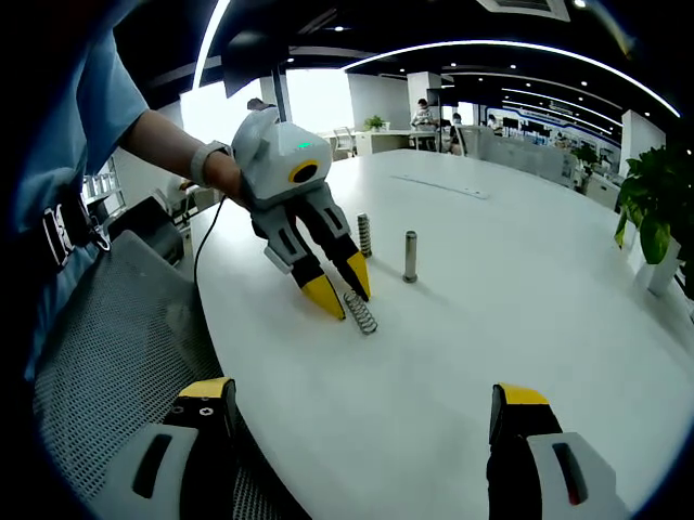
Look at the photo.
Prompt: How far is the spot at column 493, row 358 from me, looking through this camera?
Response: 16.5cm

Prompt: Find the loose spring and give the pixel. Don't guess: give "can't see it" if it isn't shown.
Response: column 361, row 312

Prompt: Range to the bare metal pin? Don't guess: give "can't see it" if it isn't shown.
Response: 24.2cm

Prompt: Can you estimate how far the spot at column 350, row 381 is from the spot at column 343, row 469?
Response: 7.2cm

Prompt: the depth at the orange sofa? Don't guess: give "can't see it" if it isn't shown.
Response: can't see it

